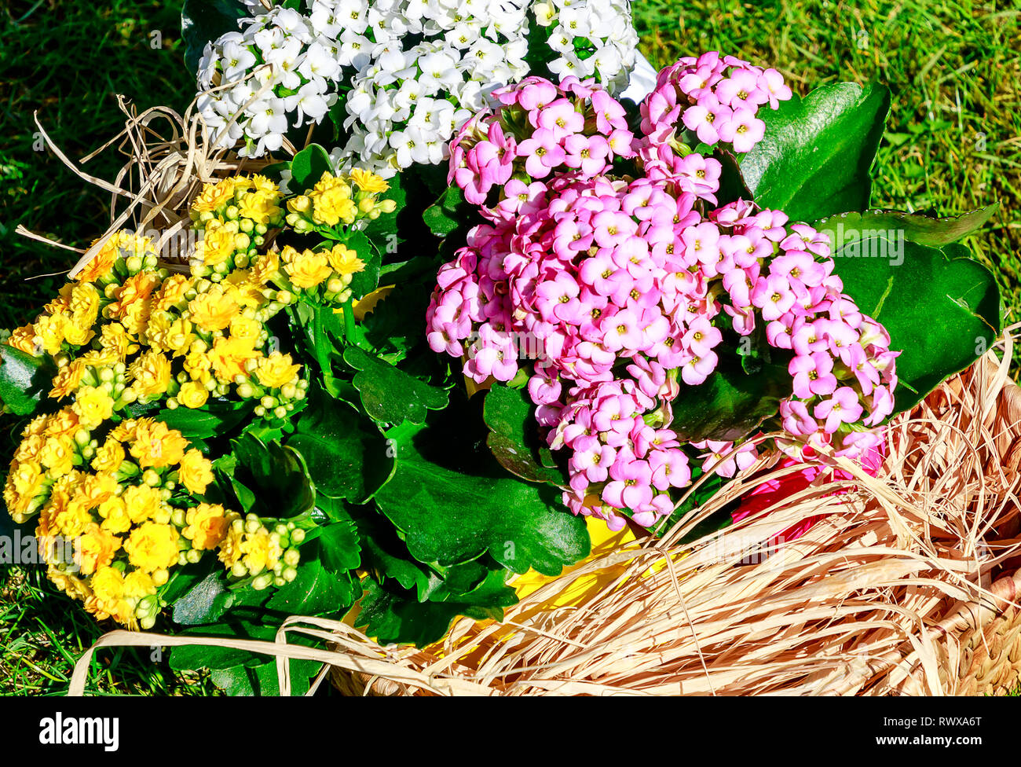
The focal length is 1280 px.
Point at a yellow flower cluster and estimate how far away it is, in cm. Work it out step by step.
Position in the image: (340, 201)
Opposite edges: (287, 215), (388, 188)
Size in the image = √((388 − 287)² + (215 − 188)²) = 105 px
Physical size ≈ 3.1 cm
Depth = focal length × physical size / size in the image = 1280 × 3.1 / 105 = 37.8 cm
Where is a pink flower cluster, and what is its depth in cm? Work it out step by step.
Position in the image: (639, 293)
Opposite edges: (455, 146), (860, 453)
Size in the image = √((860 − 455)² + (453 − 146)²) = 508 px
Physical size ≈ 14.8 cm
Depth = focal length × physical size / size in the image = 1280 × 14.8 / 508 = 37.3 cm
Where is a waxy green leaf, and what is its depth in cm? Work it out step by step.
Position in the image: (473, 504)
Opposite edges: (398, 464), (580, 559)
Size in the image = √((580 − 398)² + (559 − 464)²) = 205 px
Physical size ≈ 6.6 cm
Depth = focal length × physical size / size in the image = 1280 × 6.6 / 205 = 41.2 cm
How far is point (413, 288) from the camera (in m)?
0.413
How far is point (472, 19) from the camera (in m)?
0.402
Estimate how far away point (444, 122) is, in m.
0.392
